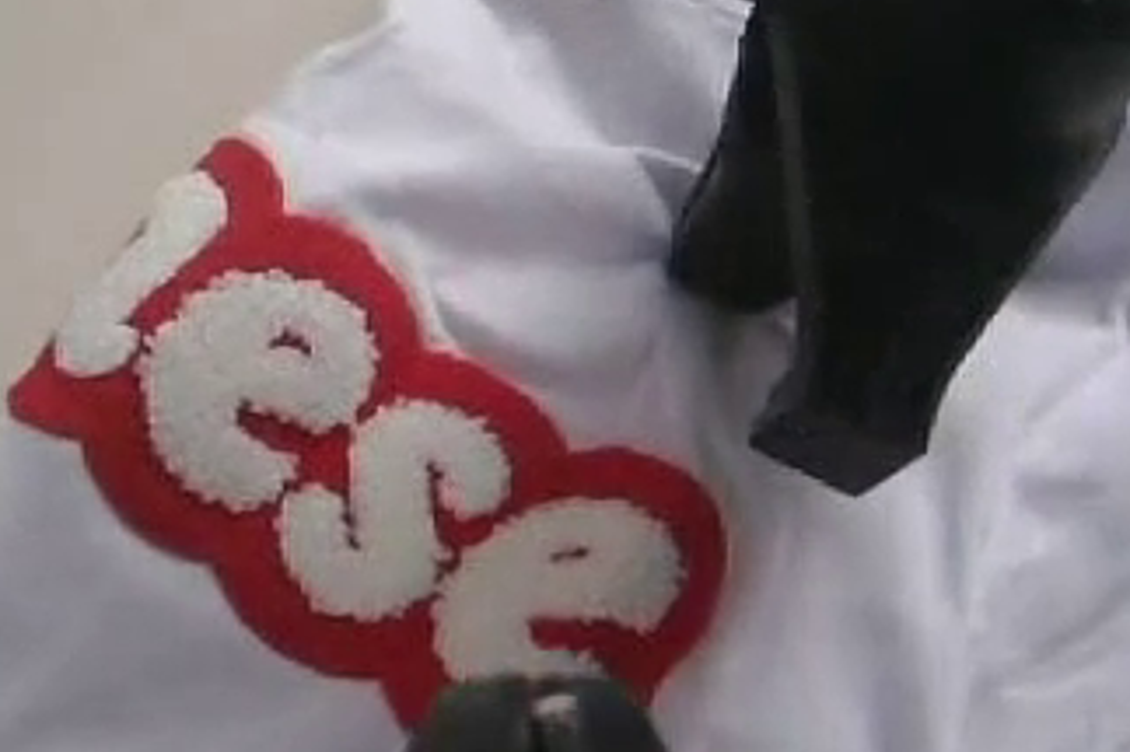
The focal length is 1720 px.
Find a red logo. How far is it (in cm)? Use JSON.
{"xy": [400, 522], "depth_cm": 29.7}
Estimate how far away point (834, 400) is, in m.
0.231
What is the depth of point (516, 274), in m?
0.309
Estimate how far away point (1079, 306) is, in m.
0.339
